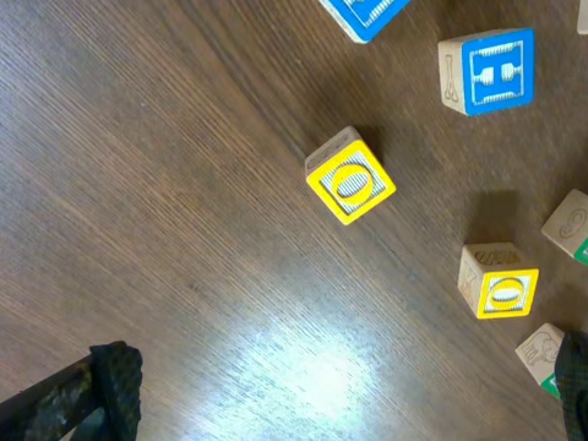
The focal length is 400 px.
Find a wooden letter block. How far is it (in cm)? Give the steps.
Location: (497, 276)
Opposite edges: (458, 283), (536, 279)
Size in pixels = √((536 − 458)² + (283 − 279)²) = 78 px
Physical size ≈ 4.2 cm
Distance from the camera = focal length × physical size ÷ size in pixels = 400 × 4.2 ÷ 78 = 21.5 cm
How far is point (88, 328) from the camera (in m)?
0.24
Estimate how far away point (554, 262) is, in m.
0.24
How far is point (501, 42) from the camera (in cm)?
15.8
